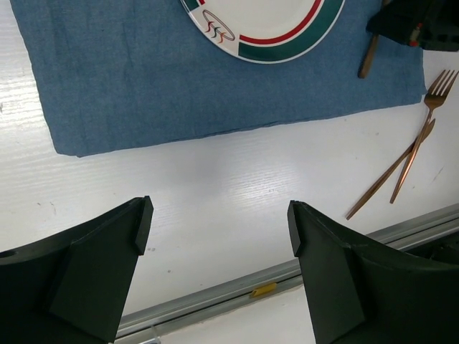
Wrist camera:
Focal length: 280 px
What's the straight-line gap from fingertip to the copper fork at pixel x=433, y=99?
~43.4 cm
